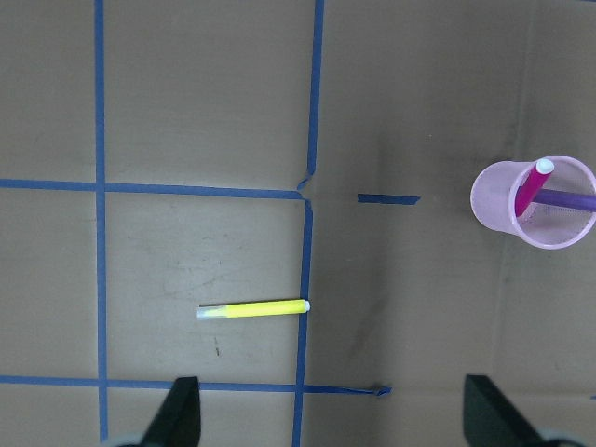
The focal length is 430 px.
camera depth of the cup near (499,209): 0.44 m
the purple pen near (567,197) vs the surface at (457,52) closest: The purple pen near (567,197)
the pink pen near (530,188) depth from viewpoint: 0.42 m
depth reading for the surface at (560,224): 0.45 m
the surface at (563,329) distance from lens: 0.54 m
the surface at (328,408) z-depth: 0.54 m
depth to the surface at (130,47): 0.47 m
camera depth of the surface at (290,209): 0.50 m
